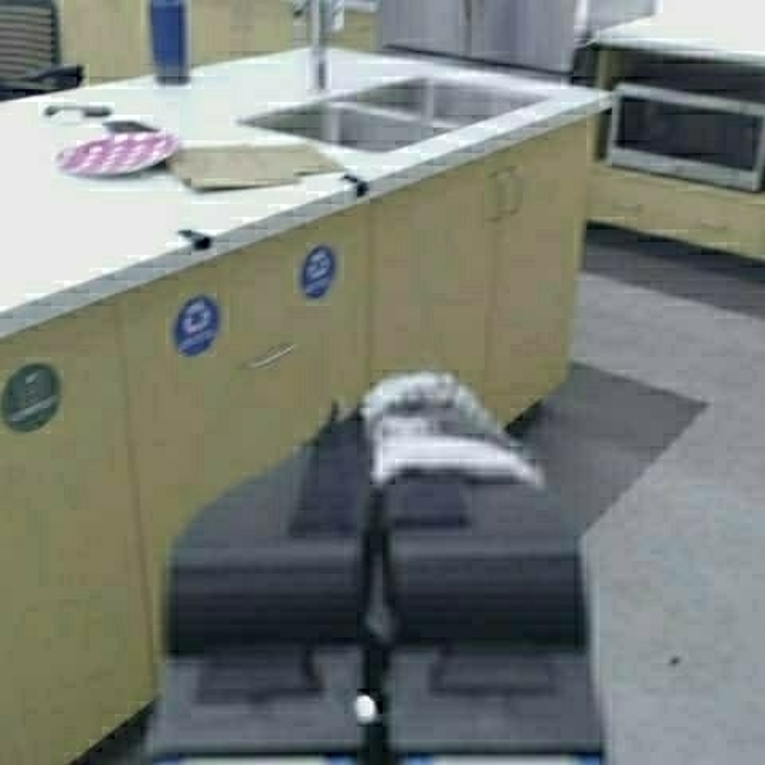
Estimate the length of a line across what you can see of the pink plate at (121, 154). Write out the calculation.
True span ≈ 20.0 cm
Edge pixels: (58, 162), (179, 147)
Span in pixels = √((179 - 58)² + (162 - 147)²) = 122 px
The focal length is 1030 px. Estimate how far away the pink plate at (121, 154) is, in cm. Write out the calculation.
Distance = focal length × true span / span in pixels = 1030 × 20.0 / 122 = 168.9 cm
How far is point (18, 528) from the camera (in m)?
1.34
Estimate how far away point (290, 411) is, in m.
1.80
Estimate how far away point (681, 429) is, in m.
2.75
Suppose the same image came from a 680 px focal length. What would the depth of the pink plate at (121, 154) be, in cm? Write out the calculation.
Distance = focal length × true span / span in pixels = 680 × 20.0 / 122 = 111.5 cm
